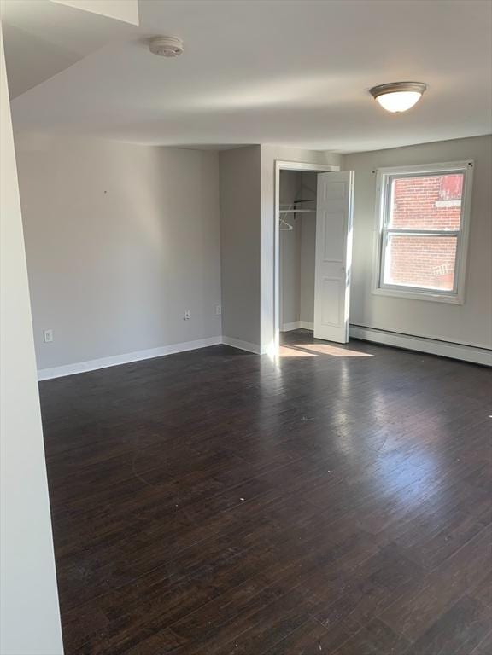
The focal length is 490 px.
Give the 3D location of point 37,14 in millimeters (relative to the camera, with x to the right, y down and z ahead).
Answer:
(-507, -761, 1183)

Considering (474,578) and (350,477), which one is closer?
(474,578)

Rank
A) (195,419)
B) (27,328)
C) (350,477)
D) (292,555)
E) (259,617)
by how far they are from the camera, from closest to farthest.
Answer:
(27,328) → (259,617) → (292,555) → (350,477) → (195,419)

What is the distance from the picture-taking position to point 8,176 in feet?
3.65

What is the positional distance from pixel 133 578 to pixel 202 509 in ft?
1.96

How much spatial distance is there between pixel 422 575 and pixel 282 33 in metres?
2.46

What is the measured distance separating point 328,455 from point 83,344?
3001 millimetres

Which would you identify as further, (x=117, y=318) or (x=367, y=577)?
(x=117, y=318)

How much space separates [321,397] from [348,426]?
626mm

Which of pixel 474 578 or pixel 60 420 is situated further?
pixel 60 420

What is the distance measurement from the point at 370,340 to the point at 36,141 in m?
4.43

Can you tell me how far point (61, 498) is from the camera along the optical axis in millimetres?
2840

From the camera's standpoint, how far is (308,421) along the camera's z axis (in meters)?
3.87

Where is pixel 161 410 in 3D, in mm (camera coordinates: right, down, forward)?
(-714, 707, 4137)

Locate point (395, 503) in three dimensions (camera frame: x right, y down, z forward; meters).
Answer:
(0.85, 0.99, 2.75)

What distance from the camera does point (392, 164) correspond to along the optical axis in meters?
5.79

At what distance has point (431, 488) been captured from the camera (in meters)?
2.90

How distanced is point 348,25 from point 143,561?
8.33 feet

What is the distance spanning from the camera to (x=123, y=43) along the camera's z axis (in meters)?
2.16

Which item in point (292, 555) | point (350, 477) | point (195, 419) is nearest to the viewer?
point (292, 555)

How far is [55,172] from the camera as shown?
4.71 metres

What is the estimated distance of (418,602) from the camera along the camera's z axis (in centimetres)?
204

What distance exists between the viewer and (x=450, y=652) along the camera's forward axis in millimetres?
1792
